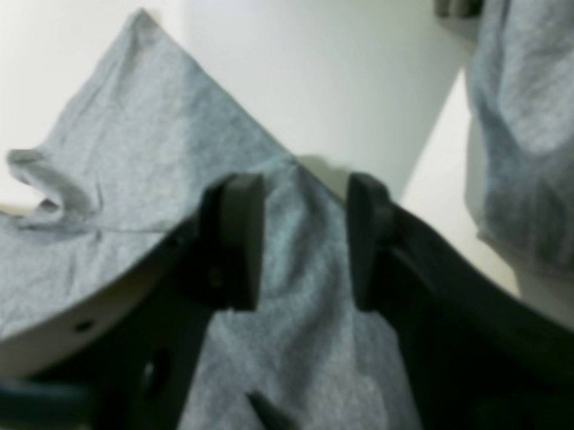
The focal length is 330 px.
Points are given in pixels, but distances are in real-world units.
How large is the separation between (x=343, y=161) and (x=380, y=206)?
121 mm

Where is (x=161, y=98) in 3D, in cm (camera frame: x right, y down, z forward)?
(-10.1, -9.4, 26.8)

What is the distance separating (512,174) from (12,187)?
0.415m

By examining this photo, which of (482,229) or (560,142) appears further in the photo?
(482,229)

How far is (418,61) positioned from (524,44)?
8.9 cm

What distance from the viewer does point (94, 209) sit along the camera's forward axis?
0.278 meters

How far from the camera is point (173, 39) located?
0.903 feet

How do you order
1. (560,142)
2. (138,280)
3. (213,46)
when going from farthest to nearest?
(213,46) → (560,142) → (138,280)

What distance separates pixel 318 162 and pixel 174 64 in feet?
0.509

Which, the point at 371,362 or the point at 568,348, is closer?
the point at 568,348

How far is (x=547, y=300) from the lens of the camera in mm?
149

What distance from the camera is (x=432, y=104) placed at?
0.606ft

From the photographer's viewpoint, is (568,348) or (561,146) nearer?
(568,348)

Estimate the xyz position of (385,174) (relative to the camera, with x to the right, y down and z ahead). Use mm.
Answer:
(58, -24, 190)

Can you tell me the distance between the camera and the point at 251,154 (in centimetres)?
22.7

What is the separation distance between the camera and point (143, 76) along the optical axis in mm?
281

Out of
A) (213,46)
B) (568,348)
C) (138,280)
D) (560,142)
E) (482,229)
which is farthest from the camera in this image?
(213,46)

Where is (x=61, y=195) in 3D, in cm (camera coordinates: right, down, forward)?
(-19.7, -1.7, 29.4)

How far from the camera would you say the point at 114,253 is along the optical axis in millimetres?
263

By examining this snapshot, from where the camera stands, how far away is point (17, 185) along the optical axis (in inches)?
12.78

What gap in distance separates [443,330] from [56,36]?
434 mm

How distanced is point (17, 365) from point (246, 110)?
0.211 meters

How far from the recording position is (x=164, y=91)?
268mm
